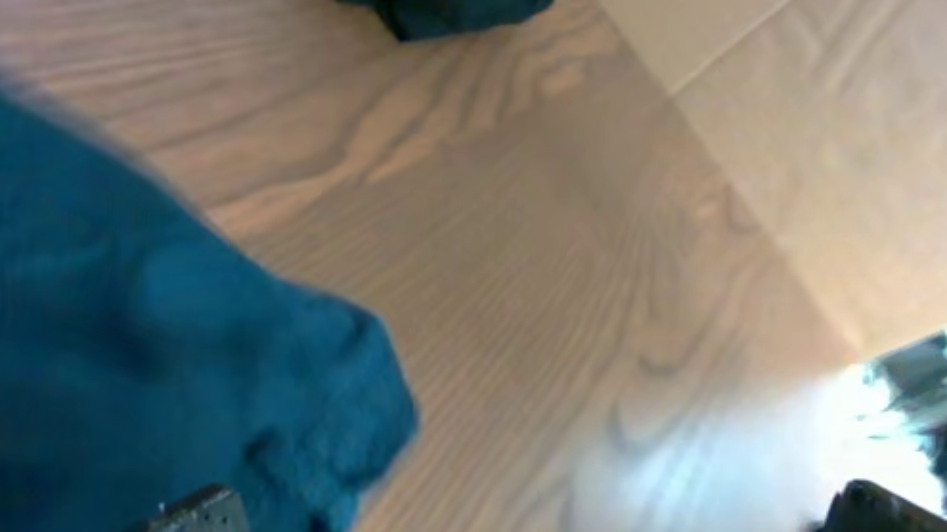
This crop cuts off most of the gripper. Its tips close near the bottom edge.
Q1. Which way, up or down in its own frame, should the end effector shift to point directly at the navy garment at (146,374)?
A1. down

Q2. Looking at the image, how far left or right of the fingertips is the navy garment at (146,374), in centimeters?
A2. 12.4 centimeters to the left

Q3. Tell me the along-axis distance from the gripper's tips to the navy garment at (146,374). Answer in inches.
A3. around 3.7 inches

